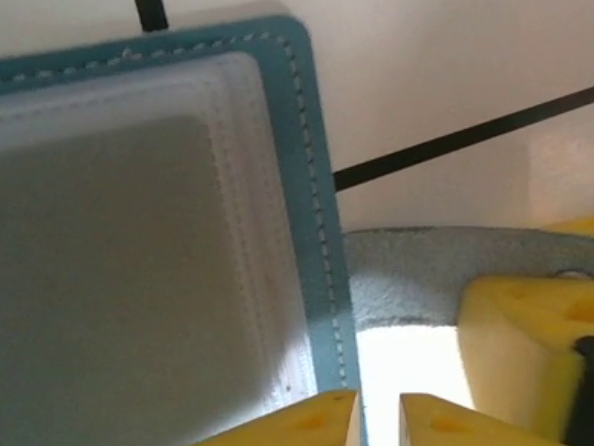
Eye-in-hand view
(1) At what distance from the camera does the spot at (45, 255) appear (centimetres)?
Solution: 8.9 cm
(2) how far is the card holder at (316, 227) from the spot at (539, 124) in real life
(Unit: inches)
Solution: 2.3 in
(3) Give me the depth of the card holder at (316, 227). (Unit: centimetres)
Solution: 10.7 cm
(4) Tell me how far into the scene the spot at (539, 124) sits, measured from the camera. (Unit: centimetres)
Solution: 12.8 cm
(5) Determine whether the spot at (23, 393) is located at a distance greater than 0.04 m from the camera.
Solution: Yep
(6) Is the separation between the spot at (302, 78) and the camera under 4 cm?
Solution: Nope
